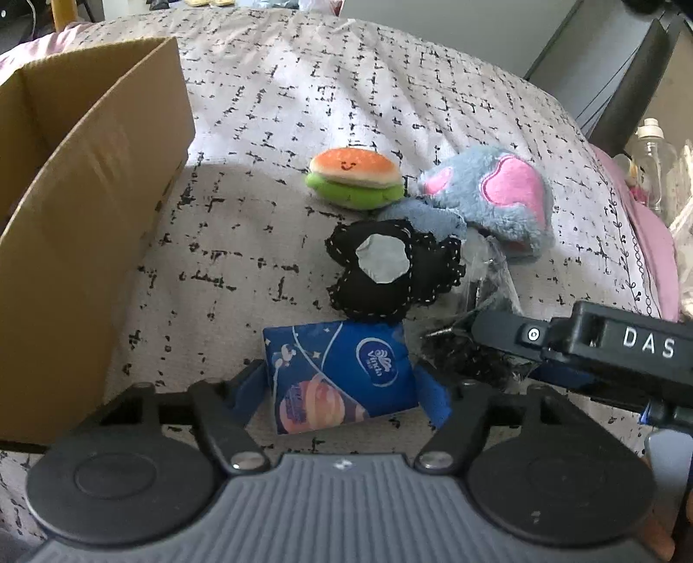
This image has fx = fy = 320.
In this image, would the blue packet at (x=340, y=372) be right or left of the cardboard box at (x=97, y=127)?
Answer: Right.
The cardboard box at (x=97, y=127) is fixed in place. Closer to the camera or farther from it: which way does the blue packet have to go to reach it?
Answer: Closer.
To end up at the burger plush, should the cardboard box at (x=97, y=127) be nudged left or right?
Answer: Right.
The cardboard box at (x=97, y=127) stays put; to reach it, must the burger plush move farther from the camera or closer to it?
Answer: Closer.
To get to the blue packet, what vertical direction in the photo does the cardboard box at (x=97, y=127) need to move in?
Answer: Down.
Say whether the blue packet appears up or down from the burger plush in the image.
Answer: Down.
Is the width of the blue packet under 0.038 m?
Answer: No.
